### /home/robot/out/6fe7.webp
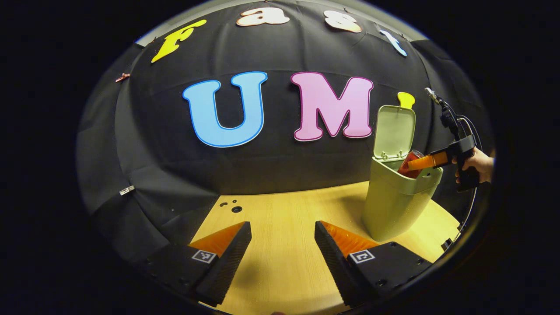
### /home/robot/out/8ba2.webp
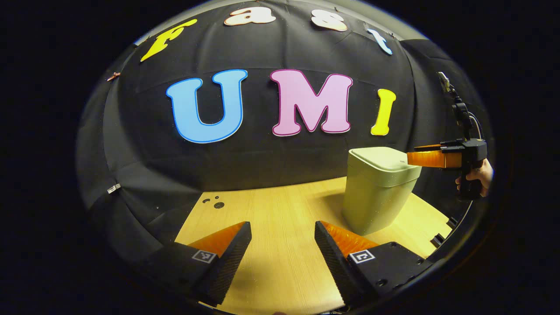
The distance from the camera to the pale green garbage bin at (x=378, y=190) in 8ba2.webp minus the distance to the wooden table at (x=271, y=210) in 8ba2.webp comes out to -27cm.
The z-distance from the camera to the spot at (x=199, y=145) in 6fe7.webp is 50cm.
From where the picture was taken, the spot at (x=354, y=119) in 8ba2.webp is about 57cm away.
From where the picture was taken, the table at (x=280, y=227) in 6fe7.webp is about 47cm away.
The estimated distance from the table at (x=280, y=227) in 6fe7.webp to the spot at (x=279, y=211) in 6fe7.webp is 10cm.
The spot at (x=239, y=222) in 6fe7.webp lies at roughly 51cm from the camera.
